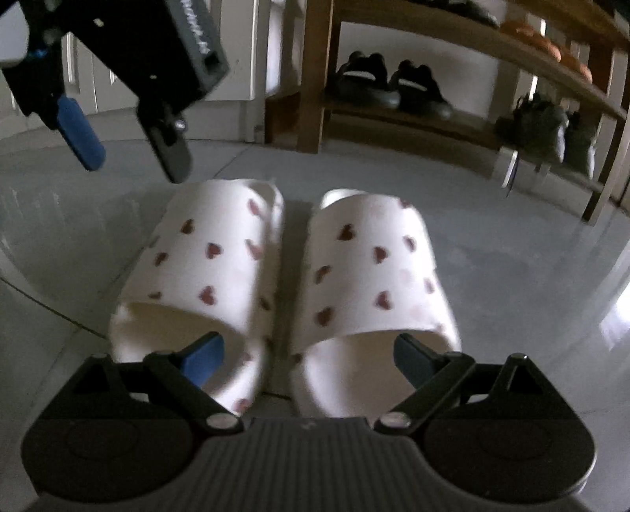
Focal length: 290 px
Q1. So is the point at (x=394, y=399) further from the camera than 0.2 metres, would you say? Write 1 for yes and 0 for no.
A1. 0

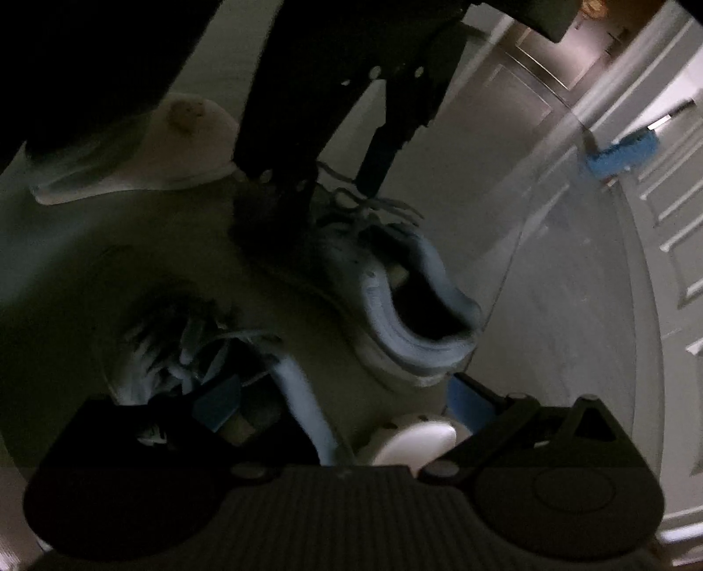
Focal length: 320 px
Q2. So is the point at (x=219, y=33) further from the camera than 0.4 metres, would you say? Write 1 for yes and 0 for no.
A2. 1

